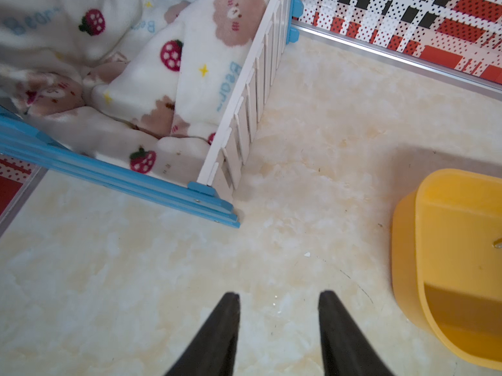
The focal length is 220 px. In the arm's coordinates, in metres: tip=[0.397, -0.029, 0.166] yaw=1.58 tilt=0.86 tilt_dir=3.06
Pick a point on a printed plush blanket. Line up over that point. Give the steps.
Printed plush blanket: at (145, 102)
Spot straight below the gripper: (262, 287)
Offset right in the picture ≈ -0.138 m
Offset up in the picture ≈ 0.181 m
Picture right, in the arm's axes = (cos(yaw), sin(yaw)) = (cos(1.58), sin(1.58)) = (-0.009, 1.000)
Picture up, in the arm's axes = (-sin(yaw), cos(yaw)) = (-1.000, -0.009)
Move = offset right × picture right + offset up × picture up = -0.138 × (-0.009, 1.000) + 0.181 × (-1.000, -0.009) = (-0.180, -0.140) m
Target = tip + move = (0.397, -0.029) + (-0.180, -0.140) = (0.217, -0.169) m
Distance to move = √((-0.180)² + (-0.140)²) = 0.228 m
Lined up to begin with (within 0.02 m)? 0.228 ≥ 0.02, so no
